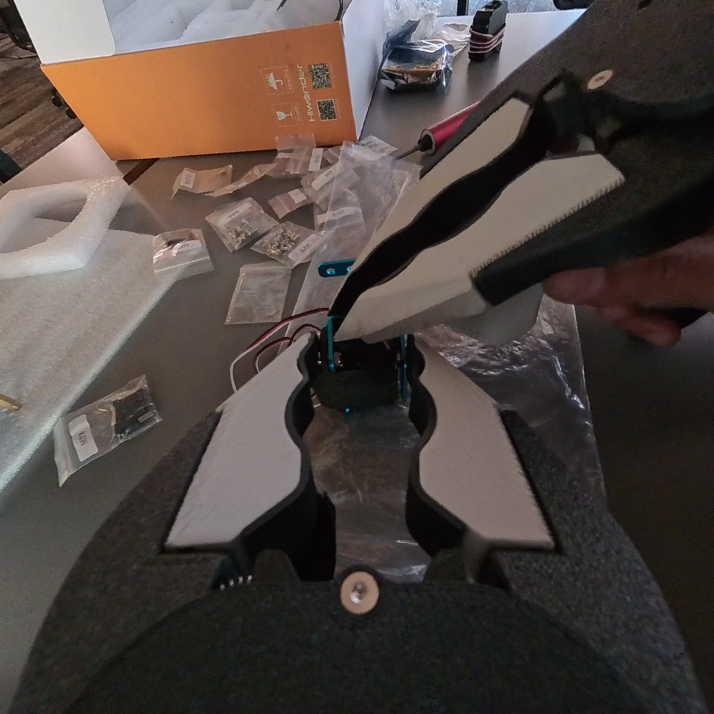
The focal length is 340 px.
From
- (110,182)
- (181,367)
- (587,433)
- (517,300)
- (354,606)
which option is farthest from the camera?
(110,182)

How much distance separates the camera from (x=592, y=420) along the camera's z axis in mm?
165

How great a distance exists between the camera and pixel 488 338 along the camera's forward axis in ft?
0.455

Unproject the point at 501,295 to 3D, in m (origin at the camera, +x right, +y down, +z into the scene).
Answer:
(0.043, -0.018, 0.102)

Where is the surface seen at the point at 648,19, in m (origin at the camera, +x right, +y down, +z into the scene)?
(0.077, -0.088, 0.092)

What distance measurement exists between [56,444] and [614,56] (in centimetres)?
30.1

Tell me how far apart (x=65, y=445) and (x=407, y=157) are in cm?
34.1

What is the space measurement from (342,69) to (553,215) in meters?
0.292

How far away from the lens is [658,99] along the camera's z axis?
79 mm

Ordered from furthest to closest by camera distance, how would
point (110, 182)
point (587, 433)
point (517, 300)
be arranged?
point (110, 182) → point (587, 433) → point (517, 300)

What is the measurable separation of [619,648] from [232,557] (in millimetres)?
62

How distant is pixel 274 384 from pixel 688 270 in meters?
0.132

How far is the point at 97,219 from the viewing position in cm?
30.8

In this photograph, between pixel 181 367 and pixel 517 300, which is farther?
pixel 181 367

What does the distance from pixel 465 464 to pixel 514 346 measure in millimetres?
139

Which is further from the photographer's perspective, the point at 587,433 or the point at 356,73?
the point at 356,73

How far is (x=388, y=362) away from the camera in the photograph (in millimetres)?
146

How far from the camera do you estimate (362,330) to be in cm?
13.2

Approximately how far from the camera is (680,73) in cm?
7.9

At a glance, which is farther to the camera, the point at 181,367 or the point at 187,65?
the point at 187,65

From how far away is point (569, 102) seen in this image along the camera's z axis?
10.7 cm

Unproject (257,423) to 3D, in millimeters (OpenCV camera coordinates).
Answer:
(-26, 18, 89)

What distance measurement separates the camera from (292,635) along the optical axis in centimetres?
4.5
